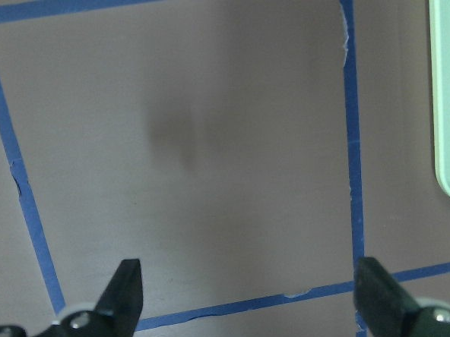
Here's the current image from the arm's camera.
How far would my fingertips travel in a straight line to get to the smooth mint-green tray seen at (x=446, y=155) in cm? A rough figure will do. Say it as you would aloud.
twenty-one centimetres
